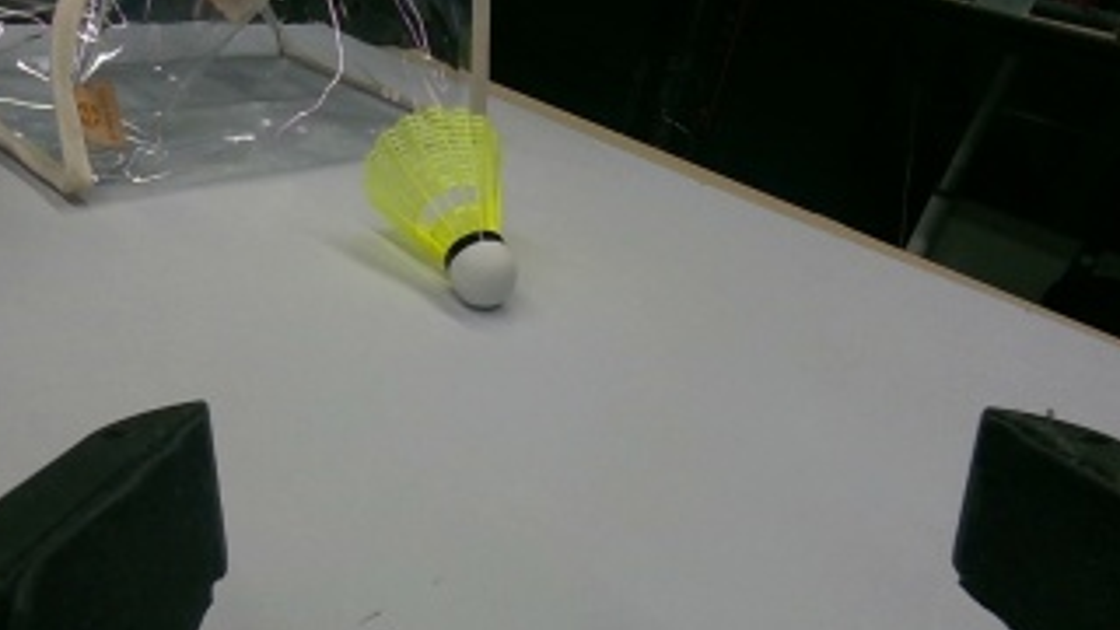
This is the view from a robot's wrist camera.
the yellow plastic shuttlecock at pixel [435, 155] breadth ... 5.1 centimetres.
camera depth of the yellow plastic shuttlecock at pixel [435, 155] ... 31.6 centimetres.
